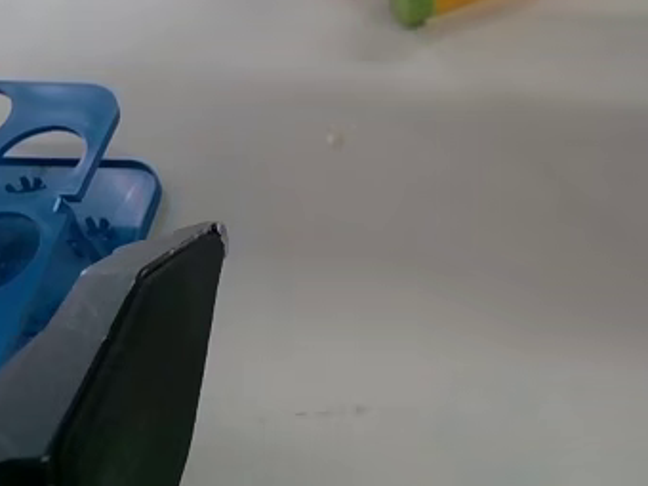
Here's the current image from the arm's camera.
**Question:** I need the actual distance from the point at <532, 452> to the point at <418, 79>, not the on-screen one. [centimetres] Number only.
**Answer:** 15.9

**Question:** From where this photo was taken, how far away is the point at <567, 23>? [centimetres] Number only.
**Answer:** 30.7

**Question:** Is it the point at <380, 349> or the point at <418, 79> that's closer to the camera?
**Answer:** point at <380, 349>

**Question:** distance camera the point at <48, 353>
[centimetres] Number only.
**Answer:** 7.1

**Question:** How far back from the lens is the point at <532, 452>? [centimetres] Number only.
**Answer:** 20.2

